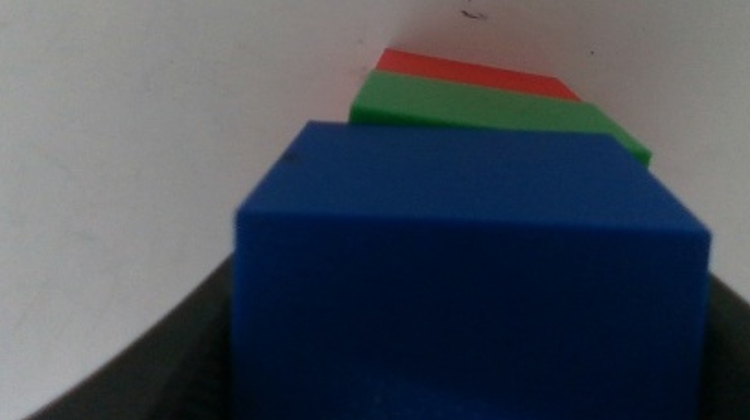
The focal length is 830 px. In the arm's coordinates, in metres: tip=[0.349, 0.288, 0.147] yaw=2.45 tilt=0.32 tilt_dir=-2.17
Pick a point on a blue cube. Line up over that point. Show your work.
Blue cube: at (474, 260)
Where the gripper would land: (448, 322)
Error right in the image ≈ 0.002 m
Error up in the image ≈ 0.016 m
Image right, in the arm's axes = (cos(yaw), sin(yaw)) = (cos(2.45), sin(2.45)) = (-0.770, 0.638)
Image up, in the arm's axes = (-sin(yaw), cos(yaw)) = (-0.638, -0.770)
Move = error right × image right + error up × image up = 0.002 × (-0.770, 0.638) + 0.016 × (-0.638, -0.770) = (-0.012, -0.011) m
Target = tip + move = (0.349, 0.288) + (-0.012, -0.011) = (0.337, 0.277) m
Distance to move = √((-0.012)² + (-0.011)²) = 0.016 m
Lined up already (within 0.02 m)? 0.016 < 0.02, so yes
